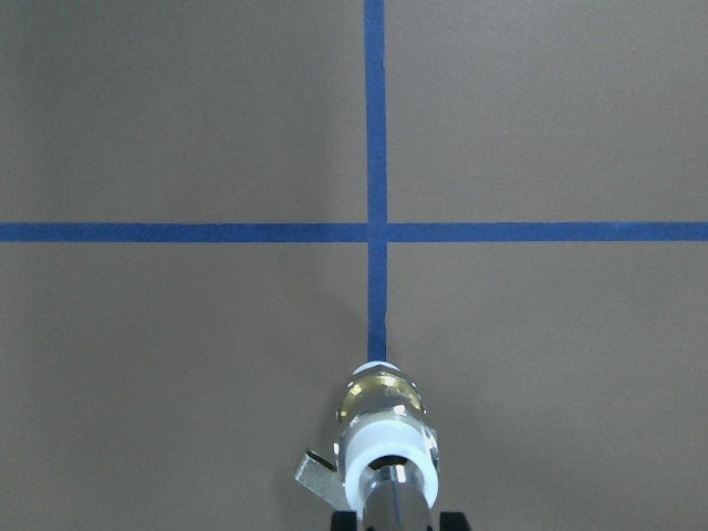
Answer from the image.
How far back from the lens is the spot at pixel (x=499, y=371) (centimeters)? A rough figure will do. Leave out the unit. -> 27
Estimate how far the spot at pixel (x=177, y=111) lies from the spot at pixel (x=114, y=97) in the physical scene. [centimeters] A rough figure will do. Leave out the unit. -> 3
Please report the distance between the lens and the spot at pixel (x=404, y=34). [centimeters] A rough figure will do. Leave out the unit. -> 25
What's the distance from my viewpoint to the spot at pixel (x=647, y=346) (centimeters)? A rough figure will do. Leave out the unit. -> 27
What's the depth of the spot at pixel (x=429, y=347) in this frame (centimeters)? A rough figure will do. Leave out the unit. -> 27
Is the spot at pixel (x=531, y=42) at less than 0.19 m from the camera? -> Nope
